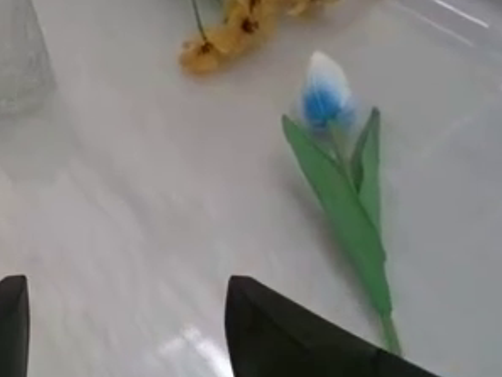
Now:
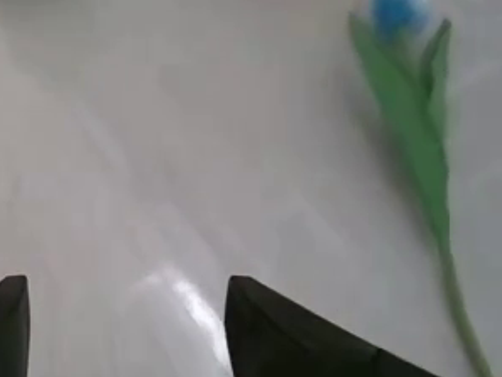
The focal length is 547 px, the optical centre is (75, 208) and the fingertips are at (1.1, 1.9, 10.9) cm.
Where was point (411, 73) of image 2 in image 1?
[343, 165]
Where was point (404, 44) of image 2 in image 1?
[334, 138]
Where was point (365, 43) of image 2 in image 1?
[298, 140]
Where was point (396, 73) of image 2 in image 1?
[329, 166]
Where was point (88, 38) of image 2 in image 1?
[58, 144]
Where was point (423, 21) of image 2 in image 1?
[350, 116]
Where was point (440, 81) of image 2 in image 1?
[371, 169]
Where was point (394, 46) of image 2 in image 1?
[325, 140]
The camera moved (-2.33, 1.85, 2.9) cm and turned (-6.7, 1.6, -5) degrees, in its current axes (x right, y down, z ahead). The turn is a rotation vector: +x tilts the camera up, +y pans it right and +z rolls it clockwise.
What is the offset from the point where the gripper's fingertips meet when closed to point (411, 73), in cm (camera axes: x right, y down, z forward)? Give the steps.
Same point in image 1: (343, 165)
Lens distortion: small
With the camera's turn undone = (343, 165) rotated by (6.7, -1.6, 5) degrees = (333, 124)
Shift in x = 333 − 411 = -78 px
Pixels from centre = 333 − 75 = 258 px
Depth = (focal length × move right − pixels from centre × move ahead) / shift = (547 × (-2.33) − 258 × 2.9) / (-78) = (-1274.51 − 748.2) / (-78) = -2022.71 / (-78) = 25.9 cm
Right of the camera ≈ 16.1 cm
Down from the camera ≈ -6.5 cm
Offset = (right, down, depth) − fingertips = (16.1, -6.5, 25.9) − (1.1, 1.9, 10.9) = (15.0, -8.4, 15.0) cm
Between the fingers? no
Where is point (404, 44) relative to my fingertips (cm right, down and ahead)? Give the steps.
Same point in image 1: (334, 138)
Lens distortion: small
With the camera's turn undone = (334, 138) rotated by (6.7, -1.6, 5) degrees = (328, 96)
Shift in x = 328 − 404 = -76 px
Pixels from centre = 328 − 75 = 253 px
Depth = (focal length × move right − pixels from centre × move ahead) / shift = (547 × (-2.33) − 253 × 2.9) / (-76) = (-1274.51 − 733.7) / (-76) = -2008.21 / (-76) = 26.4 cm
Right of the camera ≈ 16.1 cm
Down from the camera ≈ -8.0 cm
Offset = (right, down, depth) − fingertips = (16.1, -8.0, 26.4) − (1.1, 1.9, 10.9) = (15.0, -9.9, 15.5) cm
Between the fingers? no
